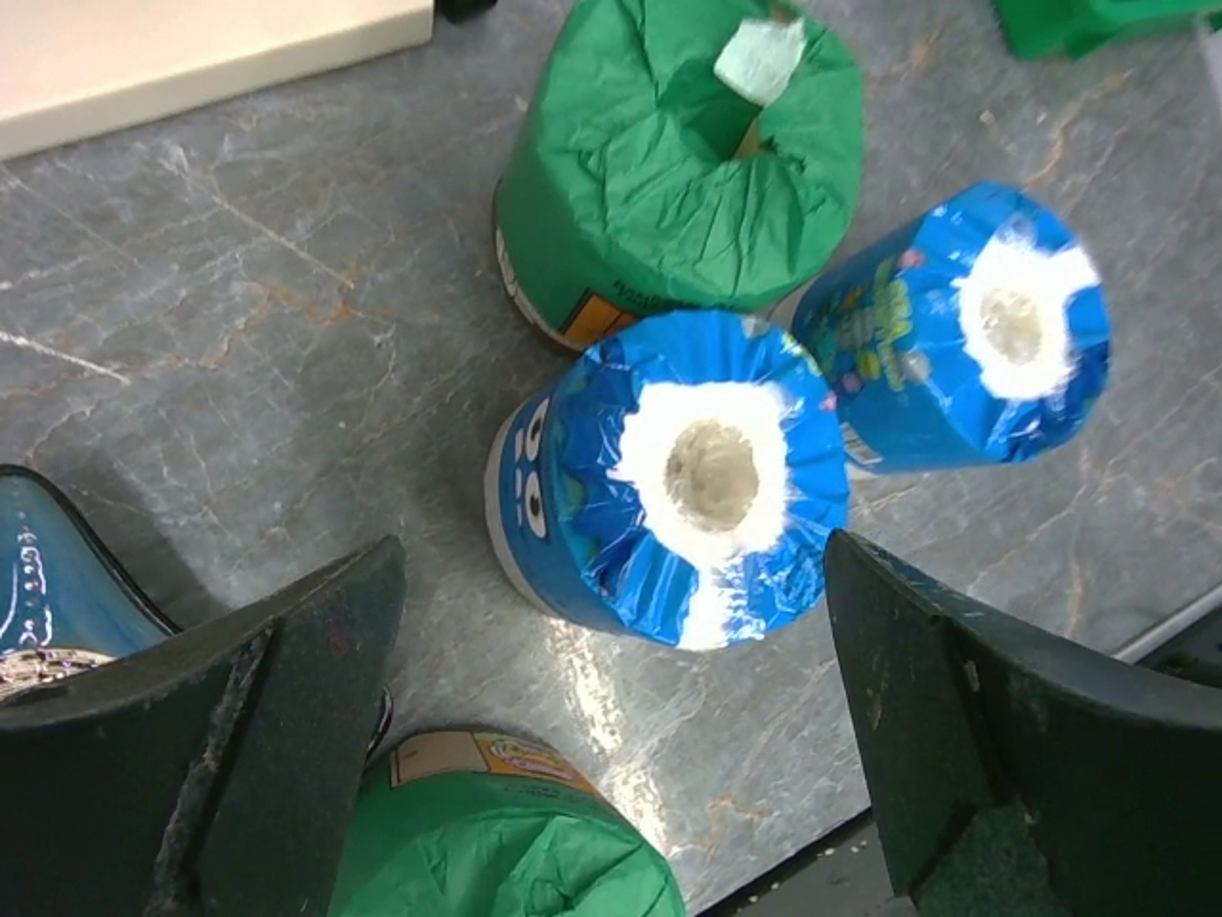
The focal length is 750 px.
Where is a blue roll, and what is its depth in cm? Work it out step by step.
Pixel: (957, 339)
Endpoints: (909, 226), (1018, 462)
Apparent size = sqrt((1018 - 909)^2 + (462 - 226)^2) = 260 px
Physical size: about 10.0 cm
Depth = focal length * physical size / apparent size = 750 * 10.0 / 260 = 28.8 cm
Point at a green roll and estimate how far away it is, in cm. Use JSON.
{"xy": [638, 209], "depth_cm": 22.3}
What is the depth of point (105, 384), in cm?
27.0
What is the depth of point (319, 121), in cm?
30.6
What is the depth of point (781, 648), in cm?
35.8
